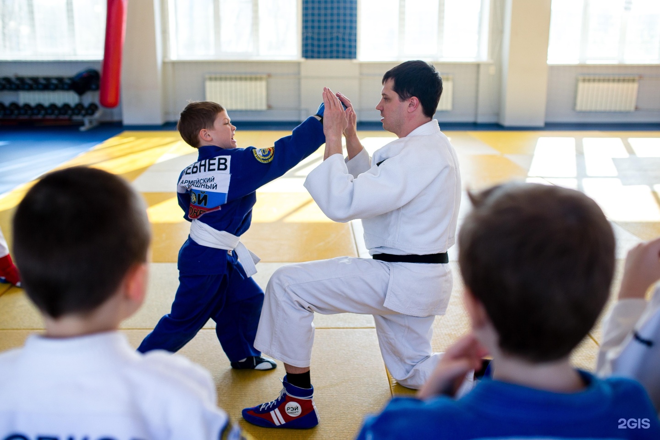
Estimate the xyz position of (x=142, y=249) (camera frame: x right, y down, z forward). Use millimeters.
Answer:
(-327, 51, 1012)

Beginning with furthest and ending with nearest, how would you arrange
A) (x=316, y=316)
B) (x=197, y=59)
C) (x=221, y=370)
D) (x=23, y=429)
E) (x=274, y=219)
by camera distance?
(x=197, y=59)
(x=274, y=219)
(x=316, y=316)
(x=221, y=370)
(x=23, y=429)

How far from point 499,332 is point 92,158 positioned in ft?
24.2

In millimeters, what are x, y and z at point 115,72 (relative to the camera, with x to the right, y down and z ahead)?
(-3380, -2319, 9117)

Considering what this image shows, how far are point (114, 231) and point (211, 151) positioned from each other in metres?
1.45

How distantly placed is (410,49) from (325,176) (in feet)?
31.9

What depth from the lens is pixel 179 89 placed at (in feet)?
36.6

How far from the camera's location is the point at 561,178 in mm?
6215

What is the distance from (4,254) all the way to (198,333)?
1349 millimetres

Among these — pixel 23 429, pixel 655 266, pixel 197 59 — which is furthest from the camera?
pixel 197 59

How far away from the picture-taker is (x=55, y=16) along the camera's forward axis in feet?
35.5

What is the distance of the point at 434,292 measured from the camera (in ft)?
7.35

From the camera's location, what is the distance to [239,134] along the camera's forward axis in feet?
30.9

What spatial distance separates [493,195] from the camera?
3.02ft

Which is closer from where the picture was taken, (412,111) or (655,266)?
(655,266)

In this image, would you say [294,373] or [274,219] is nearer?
[294,373]

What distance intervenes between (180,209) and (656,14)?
10.2 metres

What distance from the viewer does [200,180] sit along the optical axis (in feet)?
7.52

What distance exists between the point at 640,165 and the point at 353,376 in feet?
19.6

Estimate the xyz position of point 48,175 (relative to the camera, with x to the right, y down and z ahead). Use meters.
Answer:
(-0.48, -0.08, 0.99)

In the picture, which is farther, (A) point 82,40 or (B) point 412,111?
(A) point 82,40

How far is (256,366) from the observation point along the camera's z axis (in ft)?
8.45

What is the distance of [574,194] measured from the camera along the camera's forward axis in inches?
35.0
